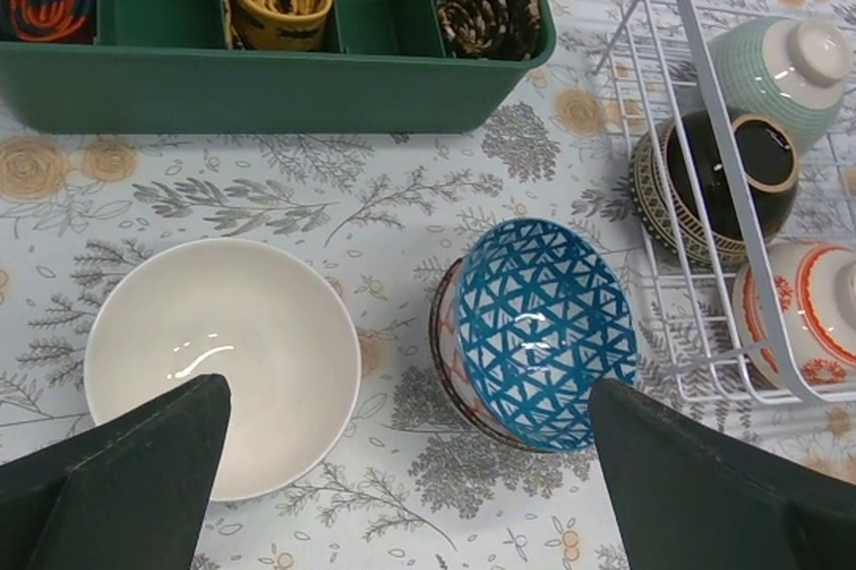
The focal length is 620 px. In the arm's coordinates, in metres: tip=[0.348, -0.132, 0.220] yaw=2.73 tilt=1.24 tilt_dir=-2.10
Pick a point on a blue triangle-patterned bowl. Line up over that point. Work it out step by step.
Blue triangle-patterned bowl: pixel (542, 333)
Going straight down, the gripper lands at: (316, 456)
Error right in the image ≈ 0.130 m
Error up in the image ≈ 0.079 m
Image right, in the arm's axes = (cos(yaw), sin(yaw)) = (cos(2.73), sin(2.73)) = (-0.916, 0.400)
Image up, in the arm's axes = (-sin(yaw), cos(yaw)) = (-0.400, -0.916)
Move = error right × image right + error up × image up = 0.130 × (-0.916, 0.400) + 0.079 × (-0.400, -0.916) = (-0.151, -0.020) m
Target = tip + move = (0.348, -0.132) + (-0.151, -0.020) = (0.197, -0.152) m
Length of the move = √((-0.151)² + (-0.020)²) = 0.152 m
Lined up already (within 0.02 m)? 0.152 ≥ 0.02, so no
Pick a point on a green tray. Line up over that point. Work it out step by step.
Green tray: pixel (237, 84)
Going straight down, the gripper lands at: (316, 456)
Error right in the image ≈ -0.052 m
Error up in the image ≈ 0.186 m
Image right, in the arm's axes = (cos(yaw), sin(yaw)) = (cos(2.73), sin(2.73)) = (-0.916, 0.400)
Image up, in the arm's axes = (-sin(yaw), cos(yaw)) = (-0.400, -0.916)
Move = error right × image right + error up × image up = -0.052 × (-0.916, 0.400) + 0.186 × (-0.400, -0.916) = (-0.027, -0.191) m
Target = tip + move = (0.348, -0.132) + (-0.027, -0.191) = (0.321, -0.323) m
Length of the move = √((-0.027)² + (-0.191)²) = 0.193 m
Lined up already (within 0.02 m)? 0.193 ≥ 0.02, so no
